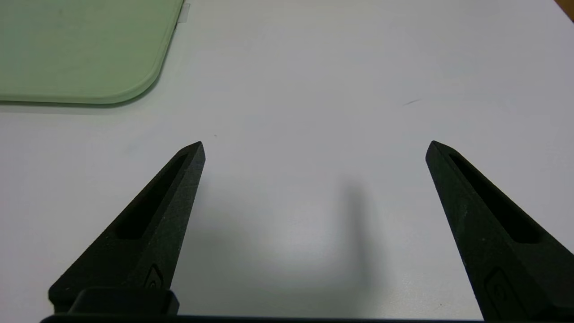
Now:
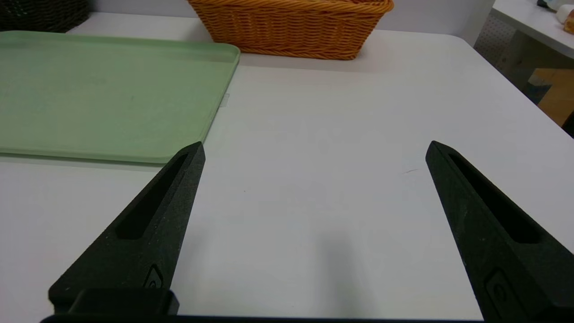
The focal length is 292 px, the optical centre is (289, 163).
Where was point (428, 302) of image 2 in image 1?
[427, 258]
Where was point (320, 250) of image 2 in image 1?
[309, 204]
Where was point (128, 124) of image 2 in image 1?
[60, 50]
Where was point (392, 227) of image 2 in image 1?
[391, 172]
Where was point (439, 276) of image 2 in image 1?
[440, 227]
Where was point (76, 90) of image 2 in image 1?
out of view
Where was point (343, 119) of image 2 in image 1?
[334, 34]
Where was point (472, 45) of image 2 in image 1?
out of view
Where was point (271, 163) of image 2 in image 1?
[247, 98]
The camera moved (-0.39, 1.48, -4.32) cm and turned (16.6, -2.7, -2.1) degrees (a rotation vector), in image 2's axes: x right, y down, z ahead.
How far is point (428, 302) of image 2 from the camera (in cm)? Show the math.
Same point in image 1: (427, 258)
Lens distortion: small
Corrected for the turn = (427, 258) rotated by (-16.6, 2.7, 2.1) degrees = (462, 376)
Shift in y = 376 - 302 = 74 px
Pixels from centre = 376 - 163 = 213 px
Depth = (focal length * move down - pixels from centre * move ahead) / shift = (292 * 1.48 - 213 * (-4.32)) / 74 = (432.16 - (-920.16)) / 74 = 1352.32 / 74 = 18.3 cm
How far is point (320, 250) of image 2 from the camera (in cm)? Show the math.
Same point in image 1: (309, 204)
Lens distortion: small
Corrected for the turn = (309, 204) rotated by (-16.6, 2.7, 2.1) degrees = (322, 298)
Shift in y = 298 - 250 = 48 px
Pixels from centre = 298 - 163 = 135 px
Depth = (focal length * move down - pixels from centre * move ahead) / shift = (292 * 1.48 - 135 * (-4.32)) / 48 = (432.16 - (-583.2)) / 48 = 1015.36 / 48 = 21.2 cm
